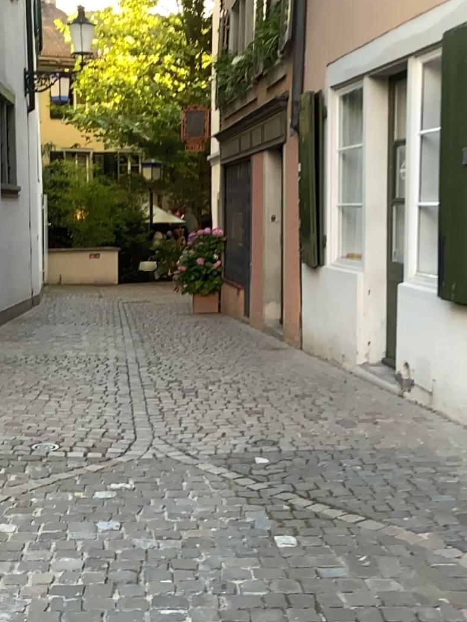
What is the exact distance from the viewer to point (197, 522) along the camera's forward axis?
3.78 m

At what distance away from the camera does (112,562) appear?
3311 mm

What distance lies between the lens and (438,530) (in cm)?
369

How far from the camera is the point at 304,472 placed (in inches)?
178

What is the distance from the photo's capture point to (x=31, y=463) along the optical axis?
4602 millimetres

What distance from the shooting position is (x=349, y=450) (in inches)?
194

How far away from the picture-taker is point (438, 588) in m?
3.13

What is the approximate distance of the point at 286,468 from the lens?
459 cm
